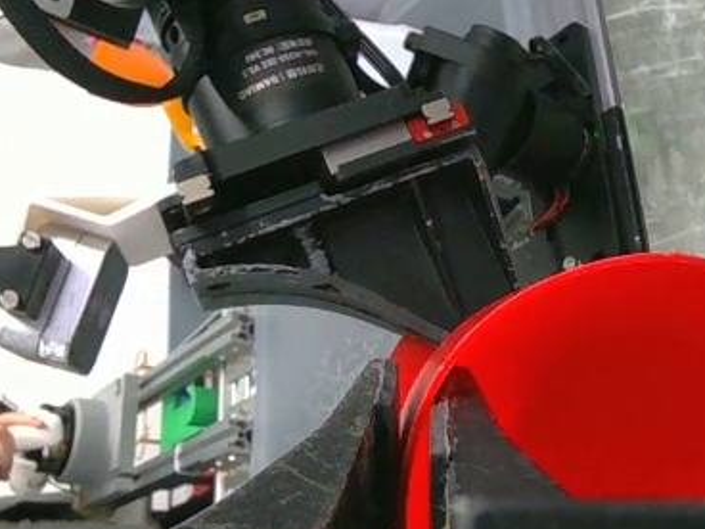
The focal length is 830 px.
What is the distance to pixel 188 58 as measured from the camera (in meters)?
0.275

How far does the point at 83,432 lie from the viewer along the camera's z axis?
1.099 meters

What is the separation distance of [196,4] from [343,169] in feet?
0.247

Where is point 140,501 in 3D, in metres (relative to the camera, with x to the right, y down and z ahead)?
(-0.257, 0.292, 1.062)

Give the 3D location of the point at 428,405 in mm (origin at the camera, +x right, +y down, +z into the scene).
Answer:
(11, 19, 114)

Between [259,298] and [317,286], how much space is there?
3.2 centimetres

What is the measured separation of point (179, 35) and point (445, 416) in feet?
0.693

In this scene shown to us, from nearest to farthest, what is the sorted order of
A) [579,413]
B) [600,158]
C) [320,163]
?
[579,413], [320,163], [600,158]

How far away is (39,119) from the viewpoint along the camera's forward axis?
2.866m

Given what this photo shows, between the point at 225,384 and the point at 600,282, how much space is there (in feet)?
2.738

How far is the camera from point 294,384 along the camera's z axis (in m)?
0.819

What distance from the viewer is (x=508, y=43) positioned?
0.489m

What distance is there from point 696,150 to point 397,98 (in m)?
0.304

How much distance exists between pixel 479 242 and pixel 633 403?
13.1cm

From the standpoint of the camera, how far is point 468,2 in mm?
733

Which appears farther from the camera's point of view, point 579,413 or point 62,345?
point 62,345

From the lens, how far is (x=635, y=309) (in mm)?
143

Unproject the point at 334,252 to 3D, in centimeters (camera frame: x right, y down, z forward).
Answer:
(-0.5, -0.4, 26.6)

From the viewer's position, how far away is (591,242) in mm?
537

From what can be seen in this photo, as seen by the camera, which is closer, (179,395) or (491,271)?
(491,271)

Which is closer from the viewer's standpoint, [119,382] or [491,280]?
[491,280]

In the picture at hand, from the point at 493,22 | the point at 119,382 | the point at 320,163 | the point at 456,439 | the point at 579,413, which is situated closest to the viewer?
the point at 456,439

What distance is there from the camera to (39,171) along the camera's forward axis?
2803 millimetres
